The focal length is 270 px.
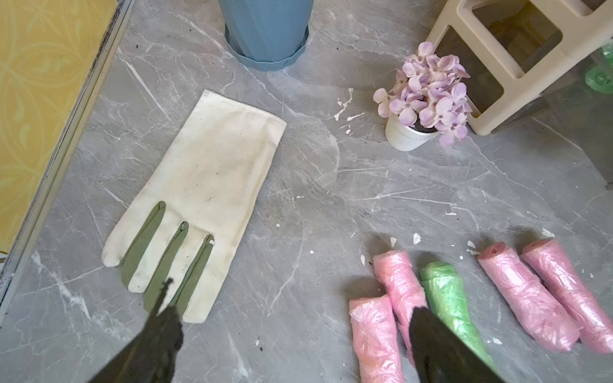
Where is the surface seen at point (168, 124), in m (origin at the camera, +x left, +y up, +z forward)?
(0.192, 0.087, 0.356)

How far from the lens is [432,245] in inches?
13.29

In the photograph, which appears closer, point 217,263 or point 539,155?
point 217,263

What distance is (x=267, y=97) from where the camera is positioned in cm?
38.4

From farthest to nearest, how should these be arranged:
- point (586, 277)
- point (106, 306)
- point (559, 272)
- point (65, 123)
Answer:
point (65, 123)
point (586, 277)
point (559, 272)
point (106, 306)

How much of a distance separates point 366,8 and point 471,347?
48.2 cm

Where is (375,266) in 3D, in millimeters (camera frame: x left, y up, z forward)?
(-74, -75, 305)

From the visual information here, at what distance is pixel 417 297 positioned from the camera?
0.284 metres

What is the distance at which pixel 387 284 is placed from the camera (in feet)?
0.960

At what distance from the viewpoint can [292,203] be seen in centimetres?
33.8

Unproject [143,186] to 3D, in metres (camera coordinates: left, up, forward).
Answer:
(0.205, 0.006, 0.327)

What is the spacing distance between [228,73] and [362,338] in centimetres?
36.7

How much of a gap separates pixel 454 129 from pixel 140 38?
0.466 meters

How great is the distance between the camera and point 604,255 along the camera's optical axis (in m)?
0.352

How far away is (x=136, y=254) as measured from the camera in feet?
0.958

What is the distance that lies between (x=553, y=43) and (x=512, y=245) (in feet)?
0.701

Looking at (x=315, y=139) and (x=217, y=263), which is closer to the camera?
(x=217, y=263)

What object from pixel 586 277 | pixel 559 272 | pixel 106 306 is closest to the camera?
pixel 106 306

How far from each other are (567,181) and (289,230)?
0.378 metres

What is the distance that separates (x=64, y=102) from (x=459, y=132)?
0.541m

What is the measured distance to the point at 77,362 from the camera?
268 mm

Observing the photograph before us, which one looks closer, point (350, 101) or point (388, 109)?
point (388, 109)

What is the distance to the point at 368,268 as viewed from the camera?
1.059 ft
